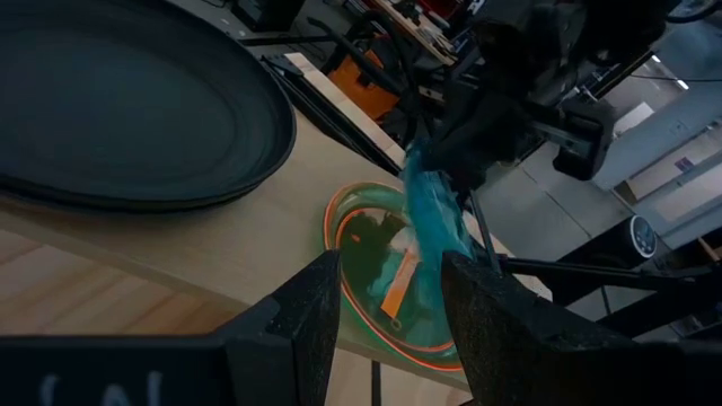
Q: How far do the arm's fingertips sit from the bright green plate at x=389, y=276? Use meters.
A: 0.156
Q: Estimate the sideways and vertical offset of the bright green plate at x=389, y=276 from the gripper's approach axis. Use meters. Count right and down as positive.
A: [0.008, 0.081]
